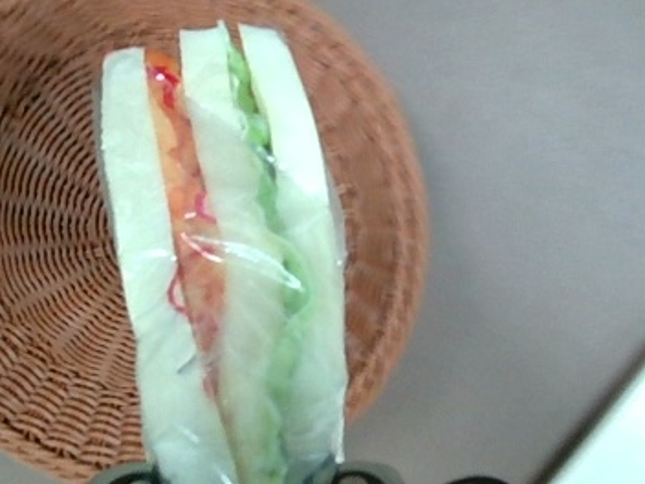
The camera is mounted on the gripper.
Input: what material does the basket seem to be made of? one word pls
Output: Wicker
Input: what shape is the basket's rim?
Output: The rim is round.
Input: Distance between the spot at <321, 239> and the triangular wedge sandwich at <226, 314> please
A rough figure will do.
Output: 0.03 m
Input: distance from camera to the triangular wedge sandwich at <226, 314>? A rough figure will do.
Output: 0.14 m
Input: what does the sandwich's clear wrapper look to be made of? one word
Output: Plastic
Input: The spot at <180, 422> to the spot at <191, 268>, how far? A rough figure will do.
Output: 0.03 m
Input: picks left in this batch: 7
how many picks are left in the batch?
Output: 7 picks left
